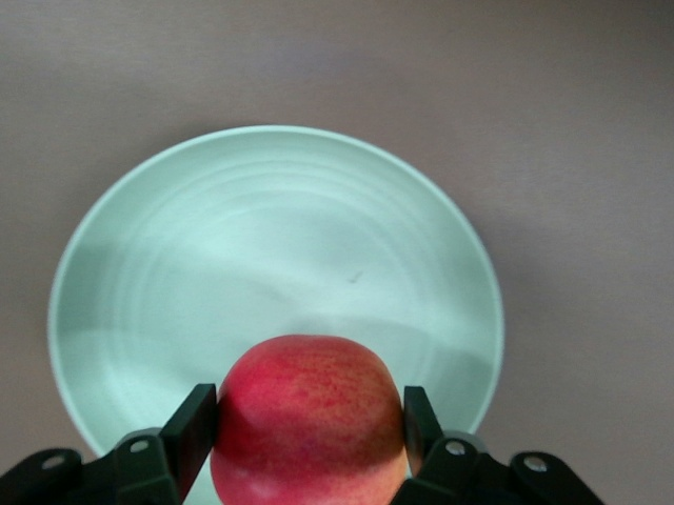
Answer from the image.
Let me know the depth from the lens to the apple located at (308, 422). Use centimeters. 12.8 centimeters
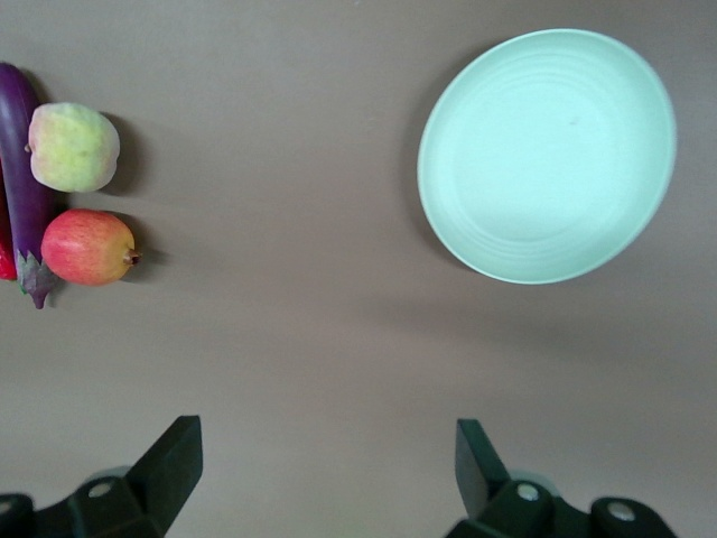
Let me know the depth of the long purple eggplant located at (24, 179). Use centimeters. 41.6 centimeters
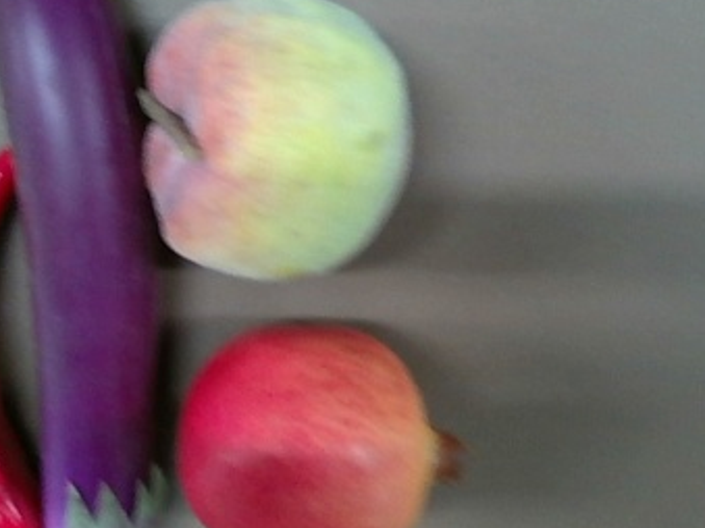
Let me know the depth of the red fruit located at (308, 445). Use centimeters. 21.9 centimeters
